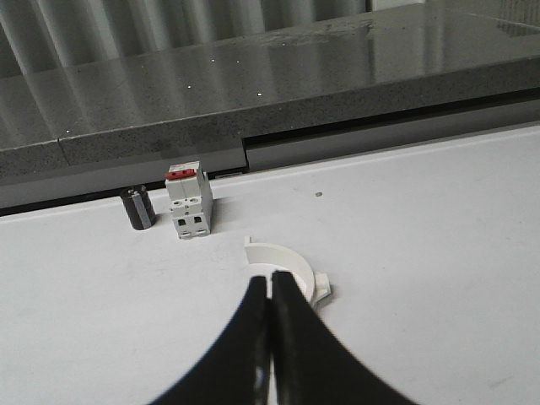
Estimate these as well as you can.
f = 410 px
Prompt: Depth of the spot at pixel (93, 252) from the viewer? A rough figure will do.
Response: About 19 inches

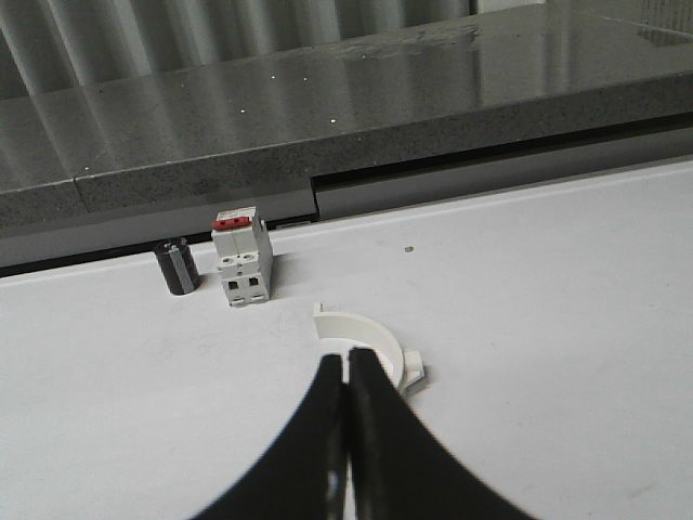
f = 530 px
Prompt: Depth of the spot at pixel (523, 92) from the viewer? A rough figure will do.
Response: About 21 inches

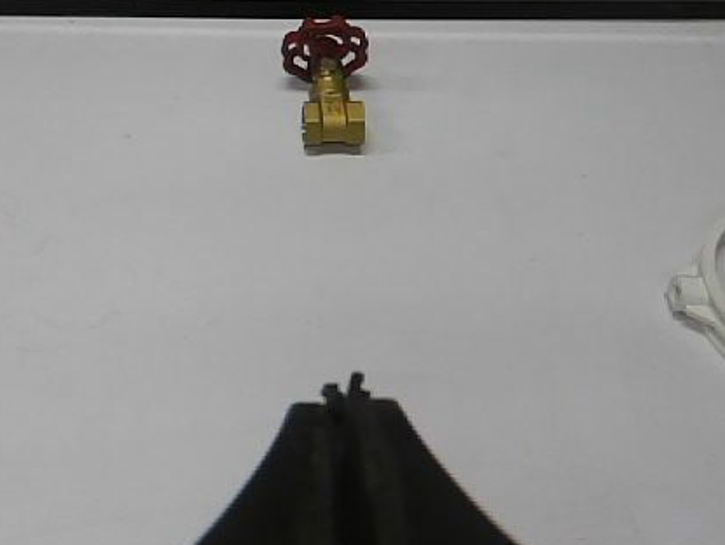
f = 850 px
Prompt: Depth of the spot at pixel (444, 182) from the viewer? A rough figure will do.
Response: About 19 inches

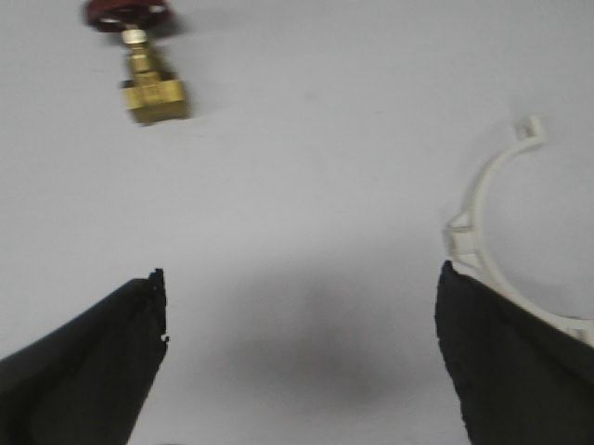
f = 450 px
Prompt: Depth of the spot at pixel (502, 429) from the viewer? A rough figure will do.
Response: About 3 inches

